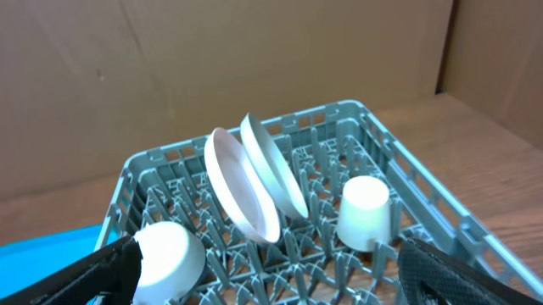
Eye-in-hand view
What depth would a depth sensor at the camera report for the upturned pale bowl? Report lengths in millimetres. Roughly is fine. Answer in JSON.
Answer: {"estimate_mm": 363}
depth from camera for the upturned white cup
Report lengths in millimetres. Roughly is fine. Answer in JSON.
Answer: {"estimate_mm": 347}
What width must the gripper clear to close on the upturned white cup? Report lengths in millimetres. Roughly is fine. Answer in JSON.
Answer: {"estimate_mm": 66}
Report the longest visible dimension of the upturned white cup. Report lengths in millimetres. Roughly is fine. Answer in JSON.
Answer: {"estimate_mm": 106}
